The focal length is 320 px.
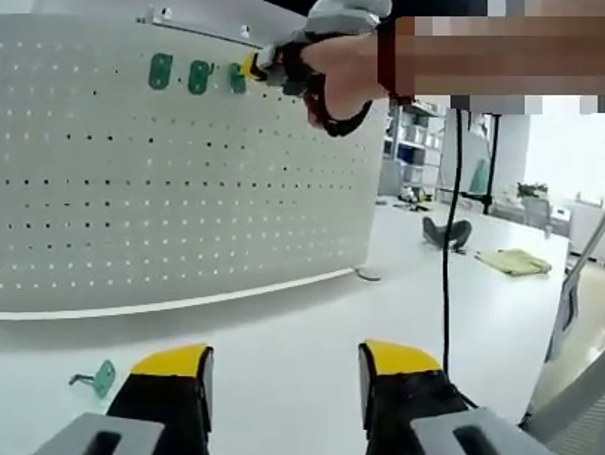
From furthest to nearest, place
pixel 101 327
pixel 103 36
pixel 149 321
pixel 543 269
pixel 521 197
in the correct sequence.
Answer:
pixel 521 197
pixel 543 269
pixel 149 321
pixel 101 327
pixel 103 36

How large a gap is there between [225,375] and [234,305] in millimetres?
161

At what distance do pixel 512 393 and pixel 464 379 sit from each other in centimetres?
7.2

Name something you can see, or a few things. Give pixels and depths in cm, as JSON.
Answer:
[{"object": "spare hook", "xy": [97, 379], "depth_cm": 22.0}, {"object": "pegboard", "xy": [125, 176], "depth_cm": 32.6}, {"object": "table", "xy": [289, 327], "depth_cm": 42.2}]

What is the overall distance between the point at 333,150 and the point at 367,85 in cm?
31.4

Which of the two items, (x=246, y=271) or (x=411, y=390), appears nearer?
(x=411, y=390)

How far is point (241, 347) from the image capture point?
1.188 ft

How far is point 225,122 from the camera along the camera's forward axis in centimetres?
38.9

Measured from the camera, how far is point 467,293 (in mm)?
594

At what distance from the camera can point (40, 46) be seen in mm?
209

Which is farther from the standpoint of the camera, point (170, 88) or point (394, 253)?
point (394, 253)

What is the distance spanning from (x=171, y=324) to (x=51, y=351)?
0.17 meters

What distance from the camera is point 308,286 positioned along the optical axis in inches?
22.21

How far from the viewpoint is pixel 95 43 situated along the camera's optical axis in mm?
251

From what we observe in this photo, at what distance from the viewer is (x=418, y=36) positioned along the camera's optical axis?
172mm

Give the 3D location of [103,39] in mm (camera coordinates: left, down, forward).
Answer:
(223, -209, 255)

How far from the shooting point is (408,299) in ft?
1.80

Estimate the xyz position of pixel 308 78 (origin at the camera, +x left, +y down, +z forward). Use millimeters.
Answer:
(-8, -149, 290)
